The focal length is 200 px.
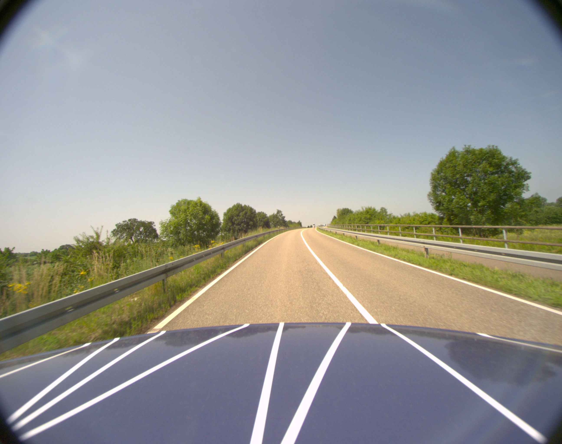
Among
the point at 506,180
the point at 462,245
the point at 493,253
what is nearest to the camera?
the point at 493,253

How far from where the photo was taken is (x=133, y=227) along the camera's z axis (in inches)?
2925

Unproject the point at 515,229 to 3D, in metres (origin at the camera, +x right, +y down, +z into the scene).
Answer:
(13.58, 0.31, 11.49)

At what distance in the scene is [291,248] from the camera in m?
14.2

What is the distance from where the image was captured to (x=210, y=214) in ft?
53.0

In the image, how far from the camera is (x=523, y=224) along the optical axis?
36.3ft

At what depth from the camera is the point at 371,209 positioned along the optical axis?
29.4 metres

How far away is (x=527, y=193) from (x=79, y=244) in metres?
23.0

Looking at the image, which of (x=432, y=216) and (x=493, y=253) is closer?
(x=493, y=253)

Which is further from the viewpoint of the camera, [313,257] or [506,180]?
[506,180]

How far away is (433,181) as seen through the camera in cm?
1365

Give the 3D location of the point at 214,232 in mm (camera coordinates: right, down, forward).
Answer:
(-5663, 698, 16473)

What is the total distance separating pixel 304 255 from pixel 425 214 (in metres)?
14.5

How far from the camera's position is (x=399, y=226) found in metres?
18.7

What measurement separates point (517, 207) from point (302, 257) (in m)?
12.6

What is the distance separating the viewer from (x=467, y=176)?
38.6 feet

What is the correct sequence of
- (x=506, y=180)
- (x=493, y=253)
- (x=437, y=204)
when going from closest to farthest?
(x=493, y=253) < (x=506, y=180) < (x=437, y=204)

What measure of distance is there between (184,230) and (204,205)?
244 centimetres

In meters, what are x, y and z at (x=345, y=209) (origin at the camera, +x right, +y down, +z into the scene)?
(18.30, -4.28, 57.01)

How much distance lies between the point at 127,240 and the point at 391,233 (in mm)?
20877

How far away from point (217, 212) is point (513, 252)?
17.9 meters

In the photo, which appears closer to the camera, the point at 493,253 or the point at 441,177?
the point at 493,253

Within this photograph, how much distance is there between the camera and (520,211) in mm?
11287
